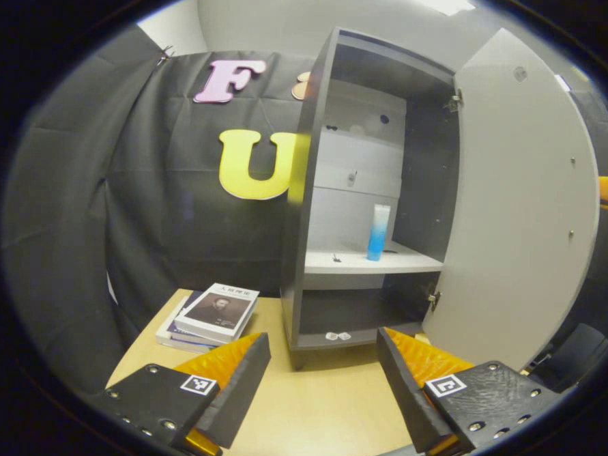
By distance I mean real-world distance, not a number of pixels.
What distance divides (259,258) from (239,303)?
0.946 ft

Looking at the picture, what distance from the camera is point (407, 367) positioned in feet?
0.268

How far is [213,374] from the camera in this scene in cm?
8.2

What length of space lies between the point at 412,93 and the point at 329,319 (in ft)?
2.917

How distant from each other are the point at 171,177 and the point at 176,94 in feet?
1.524

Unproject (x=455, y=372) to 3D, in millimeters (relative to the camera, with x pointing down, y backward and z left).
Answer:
(85, -67, -75)

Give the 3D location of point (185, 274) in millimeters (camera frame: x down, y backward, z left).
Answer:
(215, -806, 502)

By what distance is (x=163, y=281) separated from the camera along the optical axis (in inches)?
30.77

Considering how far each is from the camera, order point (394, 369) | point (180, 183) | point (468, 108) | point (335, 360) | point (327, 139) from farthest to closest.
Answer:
point (180, 183), point (327, 139), point (335, 360), point (468, 108), point (394, 369)

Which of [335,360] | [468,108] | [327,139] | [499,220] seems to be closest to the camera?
[499,220]

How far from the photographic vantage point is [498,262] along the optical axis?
0.954ft

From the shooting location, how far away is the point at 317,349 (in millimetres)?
413

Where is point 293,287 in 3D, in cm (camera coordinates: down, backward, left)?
(12.8, -40.3, 2.2)

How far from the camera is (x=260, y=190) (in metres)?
0.816

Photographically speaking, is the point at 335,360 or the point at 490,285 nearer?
the point at 490,285

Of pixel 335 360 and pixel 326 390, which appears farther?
pixel 335 360

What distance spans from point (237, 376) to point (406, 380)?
0.275 ft

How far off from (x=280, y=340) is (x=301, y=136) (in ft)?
2.149

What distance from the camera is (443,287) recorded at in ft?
1.436

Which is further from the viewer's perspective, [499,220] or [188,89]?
[188,89]

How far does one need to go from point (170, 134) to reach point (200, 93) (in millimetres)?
252

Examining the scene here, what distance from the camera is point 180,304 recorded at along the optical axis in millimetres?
611

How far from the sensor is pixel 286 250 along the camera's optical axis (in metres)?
0.541
